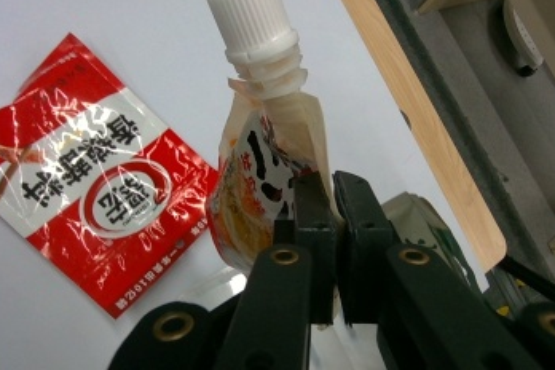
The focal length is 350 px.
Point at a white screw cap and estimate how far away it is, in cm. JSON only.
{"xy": [259, 35], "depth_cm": 8.6}
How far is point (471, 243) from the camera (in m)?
0.49
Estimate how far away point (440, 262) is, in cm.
7.1
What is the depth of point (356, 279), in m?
0.08
